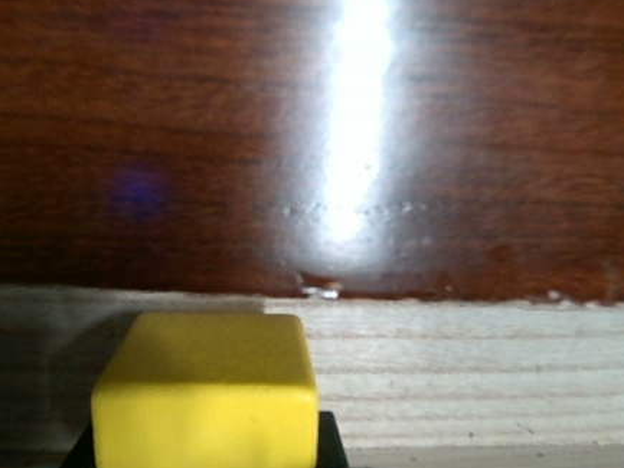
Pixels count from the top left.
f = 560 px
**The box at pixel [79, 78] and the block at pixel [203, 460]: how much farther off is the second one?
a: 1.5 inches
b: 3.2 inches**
a

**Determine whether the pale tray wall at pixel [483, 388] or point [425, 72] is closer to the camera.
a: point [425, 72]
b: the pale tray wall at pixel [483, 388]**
a

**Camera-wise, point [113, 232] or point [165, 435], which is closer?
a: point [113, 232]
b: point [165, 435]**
a

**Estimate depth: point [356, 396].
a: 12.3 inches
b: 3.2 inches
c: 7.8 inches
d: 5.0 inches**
c

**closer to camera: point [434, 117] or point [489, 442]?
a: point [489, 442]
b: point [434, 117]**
b

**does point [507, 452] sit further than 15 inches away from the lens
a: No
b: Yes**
a

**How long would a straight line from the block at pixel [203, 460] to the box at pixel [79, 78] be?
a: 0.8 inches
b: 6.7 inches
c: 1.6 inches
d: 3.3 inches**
d

